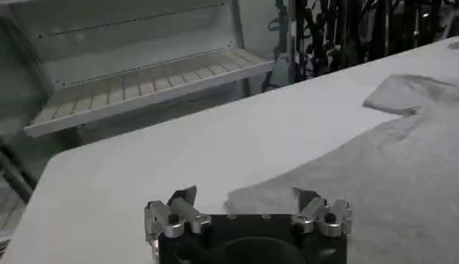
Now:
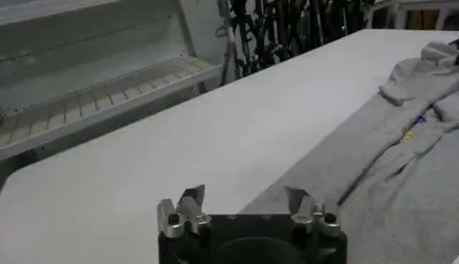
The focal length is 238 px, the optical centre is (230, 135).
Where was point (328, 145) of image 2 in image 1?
[442, 188]
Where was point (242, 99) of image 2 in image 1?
[309, 106]
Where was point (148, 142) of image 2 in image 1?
[199, 143]
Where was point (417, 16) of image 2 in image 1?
out of view
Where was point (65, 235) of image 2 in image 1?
[102, 249]
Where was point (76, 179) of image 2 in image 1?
[117, 176]
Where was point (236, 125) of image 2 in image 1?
[305, 138]
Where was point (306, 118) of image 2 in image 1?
[399, 144]
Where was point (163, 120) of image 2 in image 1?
[215, 118]
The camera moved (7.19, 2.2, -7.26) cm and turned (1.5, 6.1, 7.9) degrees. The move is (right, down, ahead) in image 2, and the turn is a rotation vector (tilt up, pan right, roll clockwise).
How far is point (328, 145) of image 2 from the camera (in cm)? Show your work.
In image 1: (442, 188)
Lens distortion: small
With the camera's turn undone = (442, 188) rotated by (-1.5, -6.1, -7.9) degrees = (406, 164)
Shift in x = 406 − 328 = 78 px
Pixels from centre = 406 − 230 = 176 px
Depth = (focal length × move right − pixels from centre × move ahead) ÷ shift = (238 × 7.19 − 176 × (-7.26)) ÷ 78 = (1711.22 − (-1277.76)) ÷ 78 = 2988.98 ÷ 78 = 38.3 cm
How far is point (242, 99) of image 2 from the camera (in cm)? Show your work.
In image 1: (309, 106)
Lens distortion: small
With the camera's turn undone = (309, 106) rotated by (-1.5, -6.1, -7.9) degrees = (277, 104)
Shift in x = 277 − 242 = 35 px
Pixels from centre = 277 − 230 = 47 px
Depth = (focal length × move right − pixels from centre × move ahead) ÷ shift = (238 × 7.19 − 47 × (-7.26)) ÷ 35 = (1711.22 − (-341.22)) ÷ 35 = 2052.44 ÷ 35 = 58.6 cm
